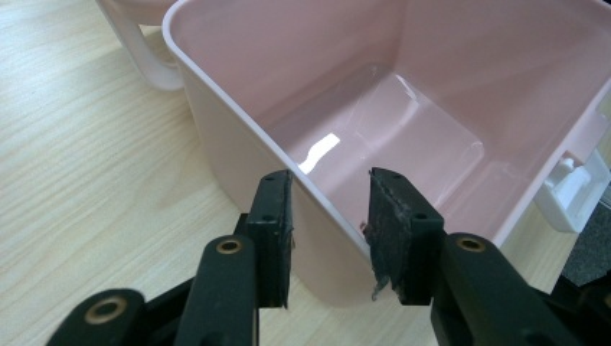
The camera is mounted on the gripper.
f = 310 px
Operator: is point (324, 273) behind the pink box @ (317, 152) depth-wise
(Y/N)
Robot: N
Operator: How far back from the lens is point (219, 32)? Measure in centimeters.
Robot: Approx. 16.5 cm
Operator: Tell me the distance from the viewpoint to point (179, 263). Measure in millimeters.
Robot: Approx. 202 mm
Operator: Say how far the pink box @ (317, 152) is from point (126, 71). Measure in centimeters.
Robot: Approx. 18.0 cm
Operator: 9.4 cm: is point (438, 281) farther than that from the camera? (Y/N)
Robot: N
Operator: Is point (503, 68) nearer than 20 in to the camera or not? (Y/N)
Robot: Y
